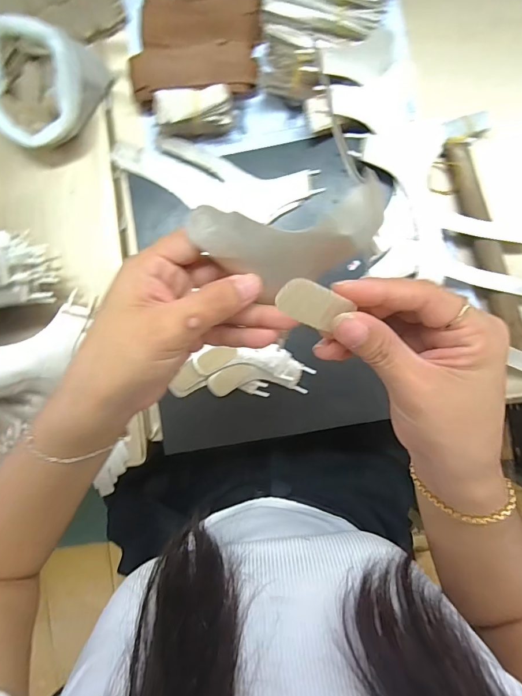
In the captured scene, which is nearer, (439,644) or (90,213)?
(439,644)

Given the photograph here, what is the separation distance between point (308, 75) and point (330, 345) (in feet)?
1.096

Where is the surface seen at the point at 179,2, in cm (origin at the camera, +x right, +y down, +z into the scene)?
(-8.9, -37.7, 41.9)

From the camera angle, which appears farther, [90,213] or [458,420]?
[90,213]

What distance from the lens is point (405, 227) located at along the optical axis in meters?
0.409

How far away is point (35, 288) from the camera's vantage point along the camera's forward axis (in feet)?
1.290

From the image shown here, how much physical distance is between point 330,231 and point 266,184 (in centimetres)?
23.0

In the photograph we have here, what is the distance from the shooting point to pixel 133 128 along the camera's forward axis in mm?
447

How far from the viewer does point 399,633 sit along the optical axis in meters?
0.205

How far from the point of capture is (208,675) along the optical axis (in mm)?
191

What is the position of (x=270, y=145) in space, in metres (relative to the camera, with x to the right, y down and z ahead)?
(0.010, -0.224, 0.434)

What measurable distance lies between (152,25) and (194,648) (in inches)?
21.99

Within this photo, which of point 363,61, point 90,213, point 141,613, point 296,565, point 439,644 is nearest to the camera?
point 439,644

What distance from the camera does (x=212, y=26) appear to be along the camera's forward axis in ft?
1.380

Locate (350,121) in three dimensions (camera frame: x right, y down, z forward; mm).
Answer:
(89, -226, 393)

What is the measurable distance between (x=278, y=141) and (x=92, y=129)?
0.704 ft

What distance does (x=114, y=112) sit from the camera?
1.468 ft

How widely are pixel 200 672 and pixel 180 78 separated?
1.602ft

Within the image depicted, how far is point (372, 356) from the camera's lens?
7.74 inches

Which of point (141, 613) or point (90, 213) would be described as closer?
point (141, 613)

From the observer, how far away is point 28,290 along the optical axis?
1.262 ft

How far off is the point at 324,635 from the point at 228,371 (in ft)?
0.793

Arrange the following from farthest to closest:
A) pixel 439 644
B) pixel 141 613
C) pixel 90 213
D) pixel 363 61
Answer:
pixel 90 213 → pixel 363 61 → pixel 141 613 → pixel 439 644
